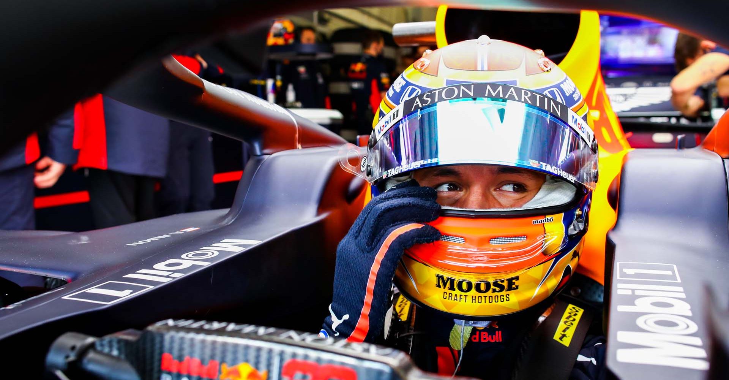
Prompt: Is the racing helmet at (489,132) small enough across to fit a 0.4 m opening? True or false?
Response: true

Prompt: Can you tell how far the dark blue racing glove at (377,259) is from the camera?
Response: 0.846 m

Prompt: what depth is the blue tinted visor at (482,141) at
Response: 0.910 m

